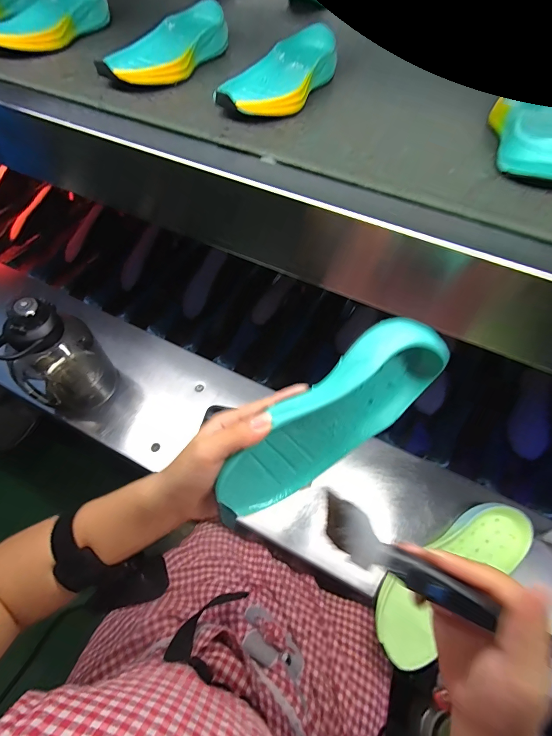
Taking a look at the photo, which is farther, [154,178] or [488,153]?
[154,178]

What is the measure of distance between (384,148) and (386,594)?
0.574 m

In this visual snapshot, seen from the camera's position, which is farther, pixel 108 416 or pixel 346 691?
pixel 108 416

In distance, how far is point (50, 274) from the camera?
0.942m

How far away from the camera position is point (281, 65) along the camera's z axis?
438mm

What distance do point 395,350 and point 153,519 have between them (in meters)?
0.222

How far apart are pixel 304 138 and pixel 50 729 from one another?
0.518 m

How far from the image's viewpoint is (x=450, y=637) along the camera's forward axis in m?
0.238

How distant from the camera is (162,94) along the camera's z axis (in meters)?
0.435

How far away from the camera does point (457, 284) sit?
0.664 meters

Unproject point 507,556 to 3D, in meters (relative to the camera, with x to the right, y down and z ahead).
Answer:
(0.348, 0.283, 0.519)

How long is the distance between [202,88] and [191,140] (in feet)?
0.403

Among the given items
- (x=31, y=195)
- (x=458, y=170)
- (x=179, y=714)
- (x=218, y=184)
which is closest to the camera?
(x=179, y=714)

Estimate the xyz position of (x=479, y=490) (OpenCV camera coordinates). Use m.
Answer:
(0.350, 0.210, 0.594)

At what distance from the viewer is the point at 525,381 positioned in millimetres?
715

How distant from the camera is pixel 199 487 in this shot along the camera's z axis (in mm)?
251

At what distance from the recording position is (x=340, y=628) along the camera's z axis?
516 millimetres

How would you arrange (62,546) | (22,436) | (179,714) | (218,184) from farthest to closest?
(22,436) → (218,184) → (62,546) → (179,714)

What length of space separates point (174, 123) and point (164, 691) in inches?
21.29

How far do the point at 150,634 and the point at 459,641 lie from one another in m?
0.368

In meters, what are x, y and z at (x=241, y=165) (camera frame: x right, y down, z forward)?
(-0.038, -0.221, 0.375)

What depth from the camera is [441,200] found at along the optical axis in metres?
0.328

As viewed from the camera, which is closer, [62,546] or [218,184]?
[62,546]
